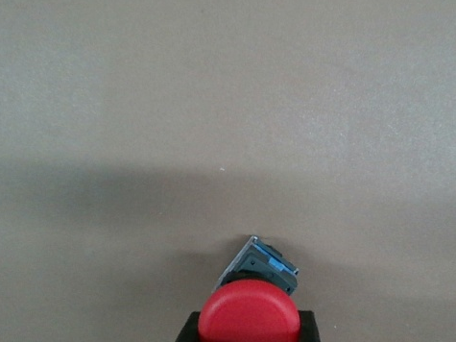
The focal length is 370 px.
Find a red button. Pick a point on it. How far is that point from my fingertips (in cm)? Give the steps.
Where the fingertips would meet: pixel (252, 333), depth ≈ 16.4 cm
Red button: pixel (250, 320), depth ≈ 13.4 cm
Forward = object depth - fingertip depth = 13.4 - 16.4 = -3.0 cm
Right of the fingertips ≈ 0.1 cm
Down from the fingertips ≈ -1.6 cm
Straight-line distance = √(forward² + right² + down²) = √((-3.0)² + 0.1² + (-1.6)²) = 3.4 cm
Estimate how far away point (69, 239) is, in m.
0.205
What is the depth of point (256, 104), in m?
0.201
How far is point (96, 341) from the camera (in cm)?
21.2
